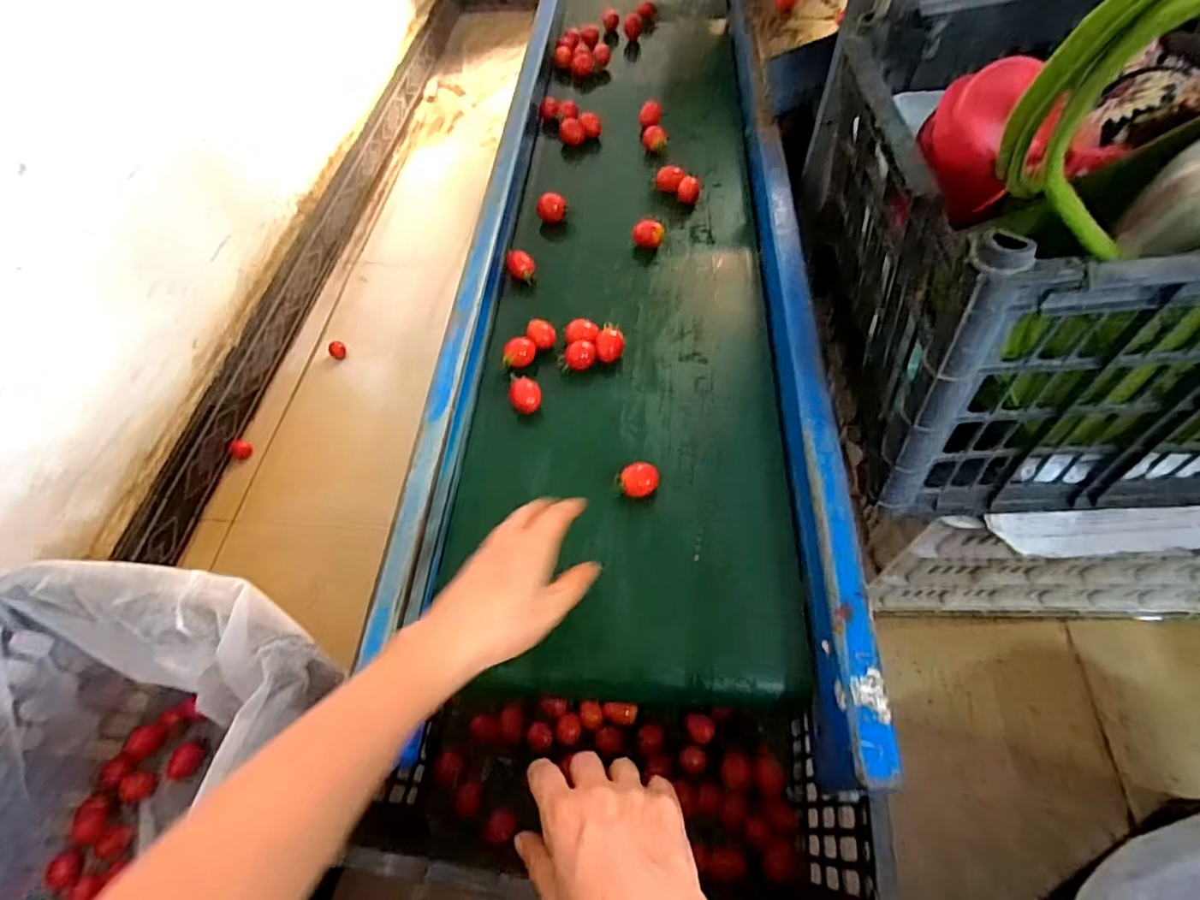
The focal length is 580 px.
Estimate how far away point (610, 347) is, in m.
0.611
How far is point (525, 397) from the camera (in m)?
0.578
